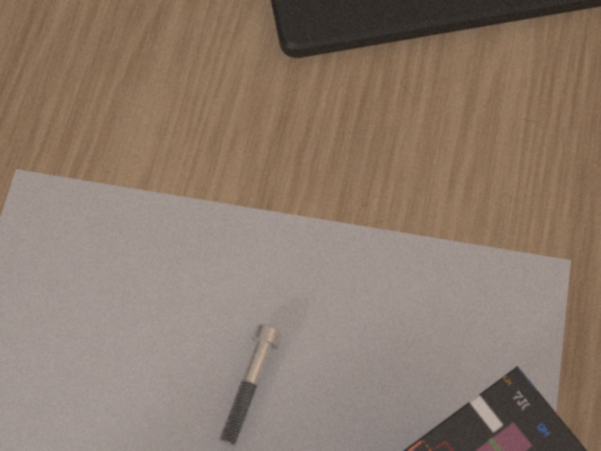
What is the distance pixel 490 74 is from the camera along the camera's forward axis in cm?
50.2

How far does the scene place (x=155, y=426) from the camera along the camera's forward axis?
441 mm

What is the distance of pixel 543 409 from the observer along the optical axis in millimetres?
338

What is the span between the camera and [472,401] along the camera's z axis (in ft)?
1.116

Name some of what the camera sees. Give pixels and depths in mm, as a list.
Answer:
- bolt [249, 381]: 437 mm

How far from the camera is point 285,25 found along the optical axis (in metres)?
0.502

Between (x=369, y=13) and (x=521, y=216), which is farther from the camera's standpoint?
(x=369, y=13)

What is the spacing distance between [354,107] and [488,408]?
199mm

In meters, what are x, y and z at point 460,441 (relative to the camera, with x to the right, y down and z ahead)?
(0.052, 0.070, 0.335)

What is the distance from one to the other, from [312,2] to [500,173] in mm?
124

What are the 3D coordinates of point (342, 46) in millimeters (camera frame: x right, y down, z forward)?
(20, -87, 504)

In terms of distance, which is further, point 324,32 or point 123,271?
point 324,32

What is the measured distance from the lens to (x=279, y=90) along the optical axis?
50.2 centimetres

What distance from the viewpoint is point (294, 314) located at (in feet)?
1.503

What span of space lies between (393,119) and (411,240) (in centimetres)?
6.3

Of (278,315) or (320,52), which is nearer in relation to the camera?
(278,315)

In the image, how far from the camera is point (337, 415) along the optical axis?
44.0cm

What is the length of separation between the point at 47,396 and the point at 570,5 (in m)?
0.307
